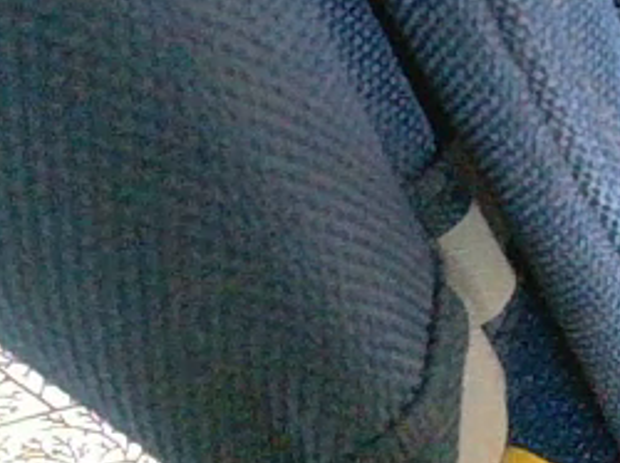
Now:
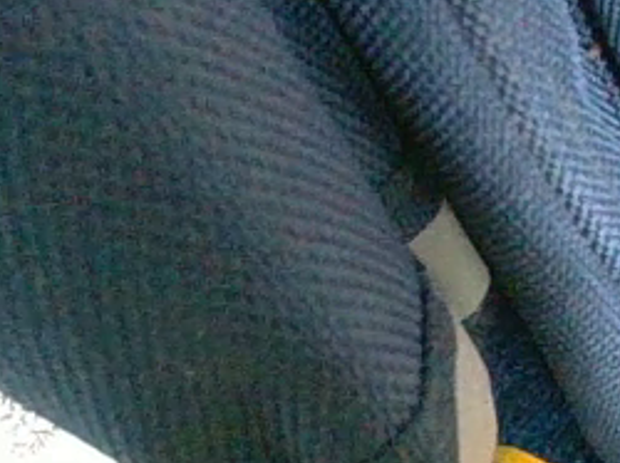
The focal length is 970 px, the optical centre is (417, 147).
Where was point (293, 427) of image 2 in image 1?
moved
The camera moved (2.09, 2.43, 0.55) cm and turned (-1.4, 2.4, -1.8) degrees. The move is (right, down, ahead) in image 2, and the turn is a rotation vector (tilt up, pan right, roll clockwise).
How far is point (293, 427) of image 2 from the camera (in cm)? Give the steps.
Same point in image 1: it moved, so can't triangulate
Estimated depth ≈ 6.0 cm
